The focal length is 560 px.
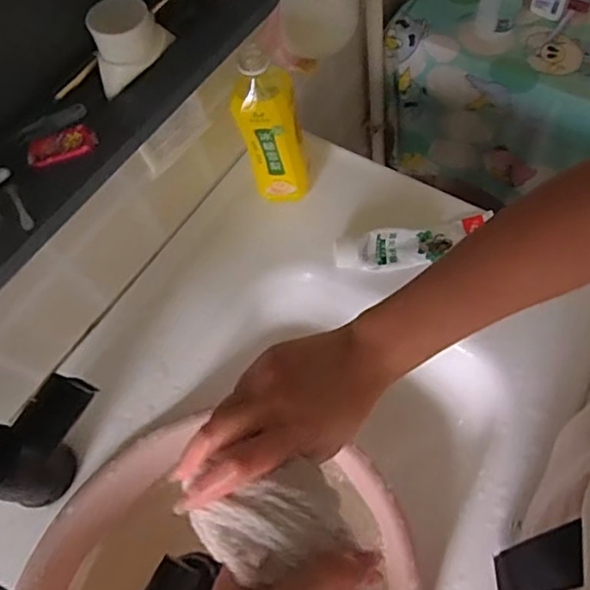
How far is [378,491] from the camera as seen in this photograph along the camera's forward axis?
1.822 ft

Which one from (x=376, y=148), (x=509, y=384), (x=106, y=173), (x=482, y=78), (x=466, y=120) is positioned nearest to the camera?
(x=106, y=173)

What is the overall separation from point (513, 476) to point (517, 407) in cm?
6.3

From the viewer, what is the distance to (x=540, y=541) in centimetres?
38.5

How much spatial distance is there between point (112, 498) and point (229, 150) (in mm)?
363

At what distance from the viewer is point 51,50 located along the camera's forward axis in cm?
40.0

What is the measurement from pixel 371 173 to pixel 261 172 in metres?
0.141

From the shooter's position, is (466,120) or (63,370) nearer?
(63,370)

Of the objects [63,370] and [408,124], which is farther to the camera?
[408,124]

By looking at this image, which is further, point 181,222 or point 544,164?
point 544,164

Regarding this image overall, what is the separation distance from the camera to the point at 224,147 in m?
0.652

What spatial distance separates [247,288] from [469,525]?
1.072ft

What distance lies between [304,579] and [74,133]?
0.312 metres

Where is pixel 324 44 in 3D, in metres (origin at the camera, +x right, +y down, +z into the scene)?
(0.035, -0.307, 0.637)

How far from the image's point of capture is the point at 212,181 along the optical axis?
0.675 meters

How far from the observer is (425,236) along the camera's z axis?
62.2cm

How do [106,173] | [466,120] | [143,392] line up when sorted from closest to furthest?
[106,173] < [143,392] < [466,120]

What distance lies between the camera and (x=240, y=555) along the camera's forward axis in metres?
0.338

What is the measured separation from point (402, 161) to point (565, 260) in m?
0.707

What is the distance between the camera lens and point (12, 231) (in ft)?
1.281

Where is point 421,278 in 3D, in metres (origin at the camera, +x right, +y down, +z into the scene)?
(0.092, -0.015, 0.395)

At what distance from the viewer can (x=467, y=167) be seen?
98.1cm

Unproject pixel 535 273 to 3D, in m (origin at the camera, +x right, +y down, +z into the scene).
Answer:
(0.167, -0.016, 0.370)
